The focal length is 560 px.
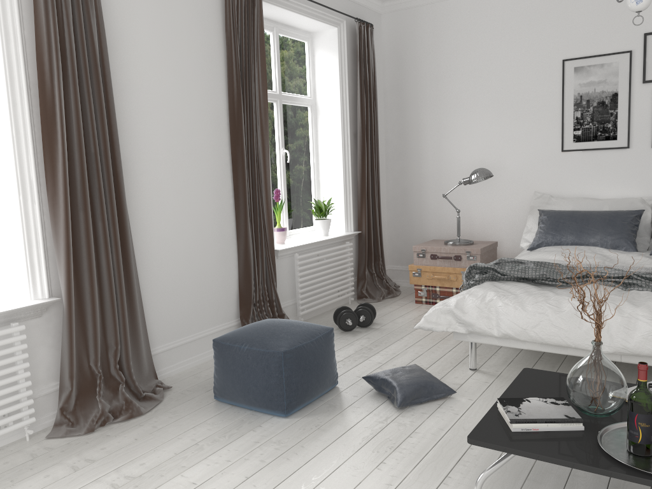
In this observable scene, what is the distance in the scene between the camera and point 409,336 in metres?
4.32

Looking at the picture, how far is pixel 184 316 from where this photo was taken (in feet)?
12.4

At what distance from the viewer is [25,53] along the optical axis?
283cm

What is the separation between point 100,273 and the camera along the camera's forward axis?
3.10m

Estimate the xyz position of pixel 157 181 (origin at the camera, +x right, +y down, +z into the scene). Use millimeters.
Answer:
(-1060, -395, 3554)

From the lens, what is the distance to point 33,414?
2.93 metres

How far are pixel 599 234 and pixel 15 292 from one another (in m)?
4.08

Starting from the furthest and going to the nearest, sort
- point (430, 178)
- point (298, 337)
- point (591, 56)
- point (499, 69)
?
point (430, 178) > point (499, 69) > point (591, 56) > point (298, 337)

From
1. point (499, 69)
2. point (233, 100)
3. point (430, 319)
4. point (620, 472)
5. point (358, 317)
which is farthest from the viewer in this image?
point (499, 69)

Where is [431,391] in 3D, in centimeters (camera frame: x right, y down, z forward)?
(58, 80, 310)

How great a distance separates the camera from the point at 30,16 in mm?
2850

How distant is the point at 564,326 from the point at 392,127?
346 cm

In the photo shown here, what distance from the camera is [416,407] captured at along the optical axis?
119 inches

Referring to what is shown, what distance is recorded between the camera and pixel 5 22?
2.77m

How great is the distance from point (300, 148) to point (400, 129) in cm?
121

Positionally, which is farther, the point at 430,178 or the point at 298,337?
the point at 430,178

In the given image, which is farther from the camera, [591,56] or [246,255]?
[591,56]

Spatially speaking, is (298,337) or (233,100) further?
(233,100)

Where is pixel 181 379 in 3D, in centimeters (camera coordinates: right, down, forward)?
(-93, 86, 361)

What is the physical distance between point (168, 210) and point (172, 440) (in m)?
1.49

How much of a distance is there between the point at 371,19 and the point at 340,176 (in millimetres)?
1685

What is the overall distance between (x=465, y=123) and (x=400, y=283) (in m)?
1.82

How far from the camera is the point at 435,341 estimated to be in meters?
4.16
